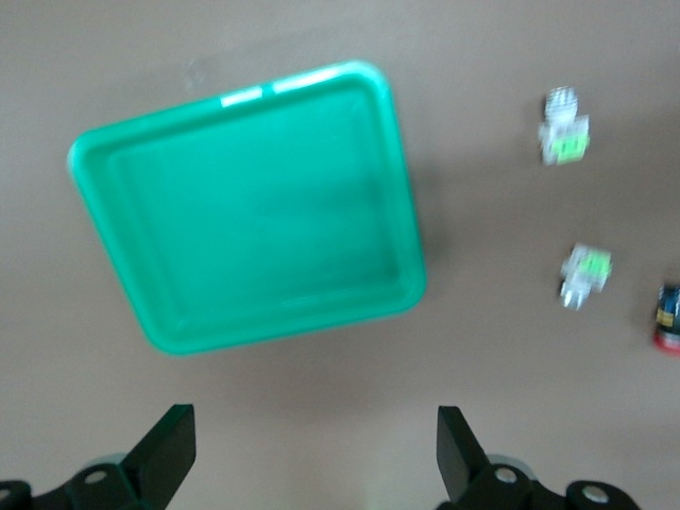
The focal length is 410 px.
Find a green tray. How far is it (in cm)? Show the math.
Position in the image: (251, 209)
Endpoints: (110, 255), (407, 177)
Size in the image = sqrt((407 - 110)^2 + (255 - 177)^2) = 307 px
Physical size ≈ 32.8 cm
Depth = focal length * physical size / size in the image = 410 * 32.8 / 307 = 43.8 cm
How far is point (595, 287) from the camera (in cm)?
47.3
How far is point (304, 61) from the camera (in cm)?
39.4
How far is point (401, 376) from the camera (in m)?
0.53
